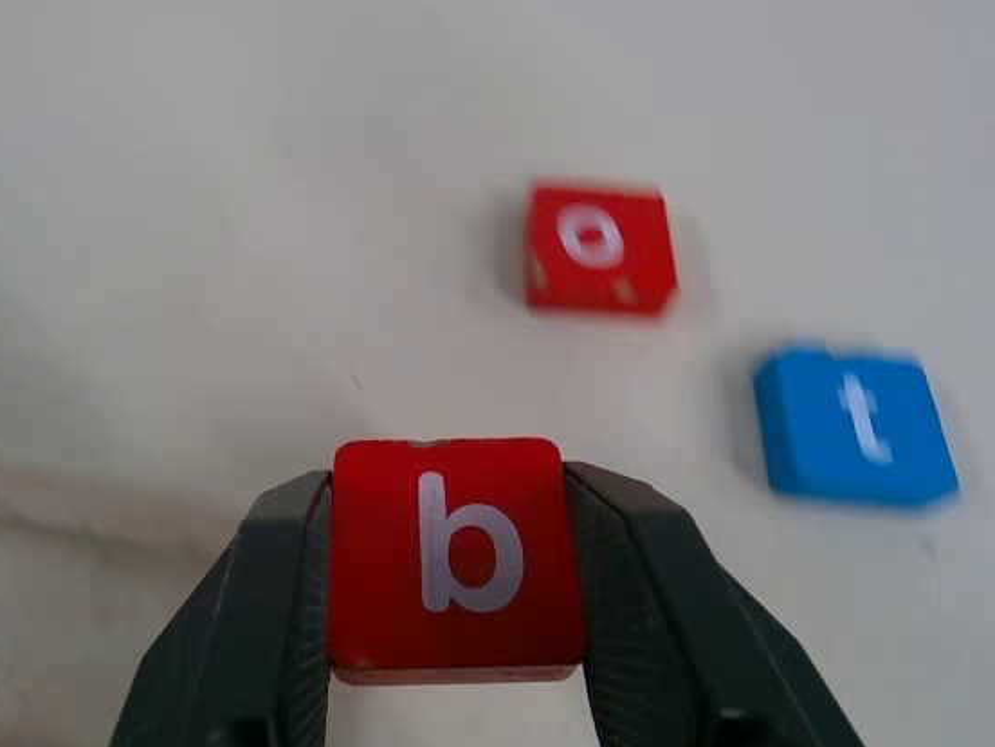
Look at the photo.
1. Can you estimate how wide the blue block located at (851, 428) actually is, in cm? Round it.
The width across the blue block located at (851, 428) works out to 3 cm.
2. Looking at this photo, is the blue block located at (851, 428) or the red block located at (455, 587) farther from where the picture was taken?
Between the blue block located at (851, 428) and the red block located at (455, 587), the one lying at greater depth is the blue block.
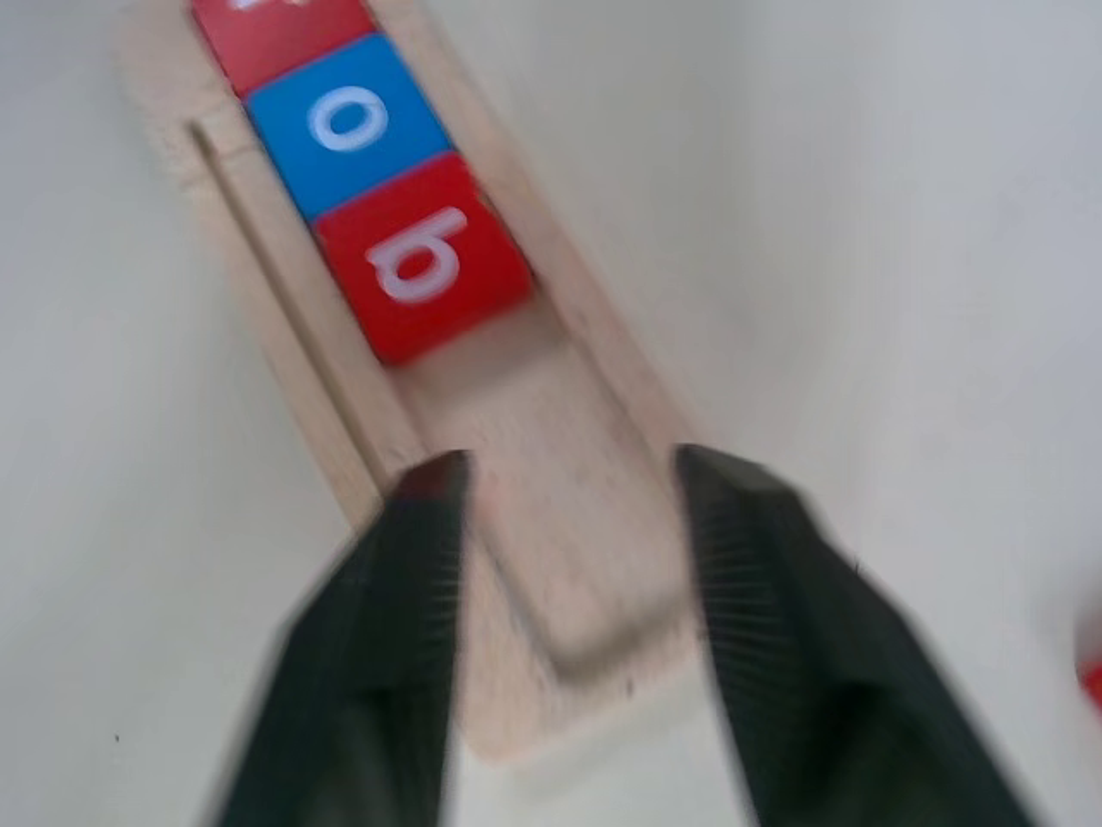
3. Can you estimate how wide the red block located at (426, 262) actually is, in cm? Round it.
The width across the red block located at (426, 262) works out to 3 cm.
